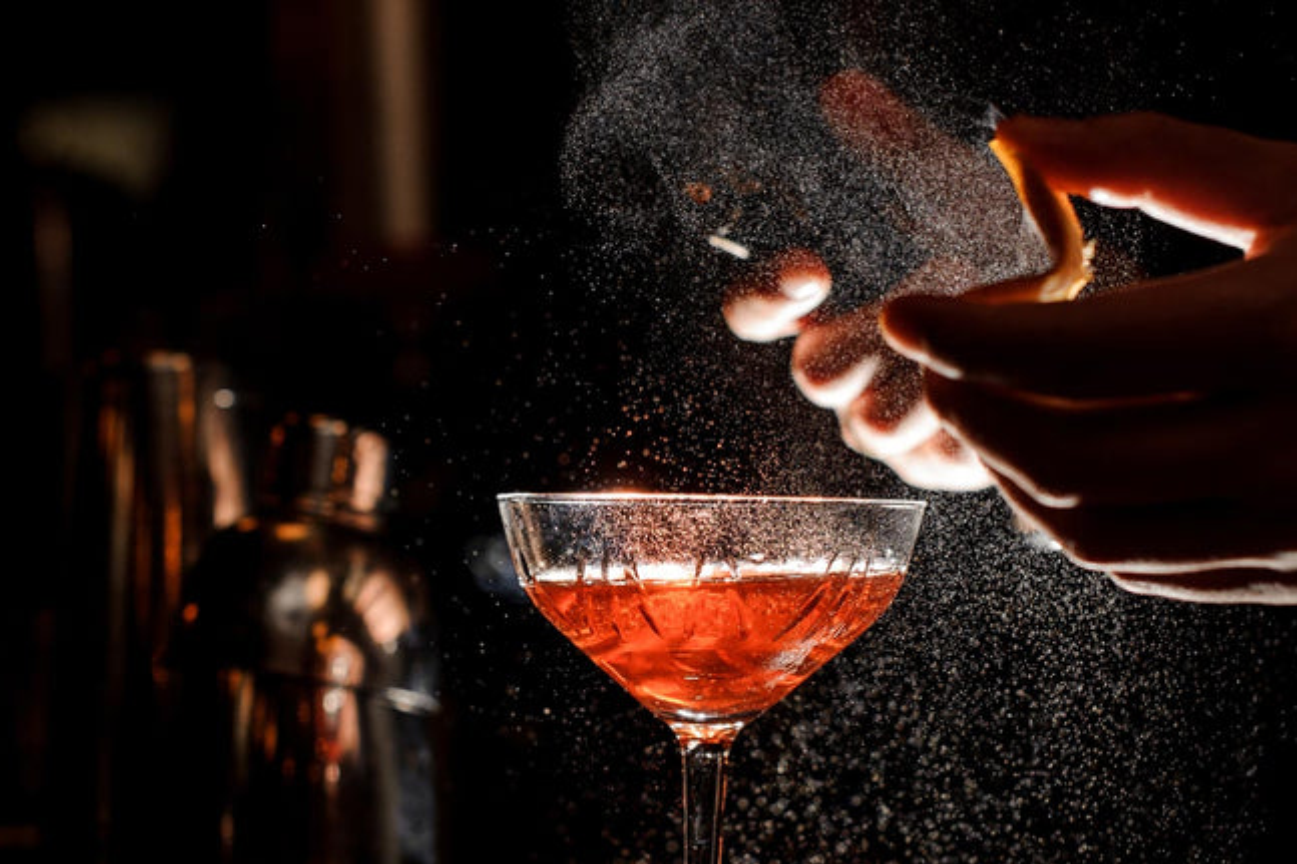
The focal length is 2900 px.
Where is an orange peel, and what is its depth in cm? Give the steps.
Position in the image: (1051, 233)
Endpoints: (1003, 139), (1055, 301)
Apparent size = sqrt((1055 - 1003)**2 + (301 - 139)**2) = 170 px
True size ~ 4.0 cm
Distance from the camera = focal length * true size / apparent size = 2900 * 4.0 / 170 = 68.2 cm
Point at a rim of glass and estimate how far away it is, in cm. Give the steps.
Position in the image: (708, 498)
Endpoints: (498, 498), (921, 502)
Apparent size = sqrt((921 - 498)**2 + (502 - 498)**2) = 423 px
True size ~ 10.4 cm
Distance from the camera = focal length * true size / apparent size = 2900 * 10.4 / 423 = 71.3 cm
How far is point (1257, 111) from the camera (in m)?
0.726
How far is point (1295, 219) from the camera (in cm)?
59.3
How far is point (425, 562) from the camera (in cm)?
91.8
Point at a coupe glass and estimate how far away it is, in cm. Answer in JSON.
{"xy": [704, 678], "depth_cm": 71.7}
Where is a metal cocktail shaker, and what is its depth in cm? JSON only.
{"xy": [307, 712], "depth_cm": 89.4}
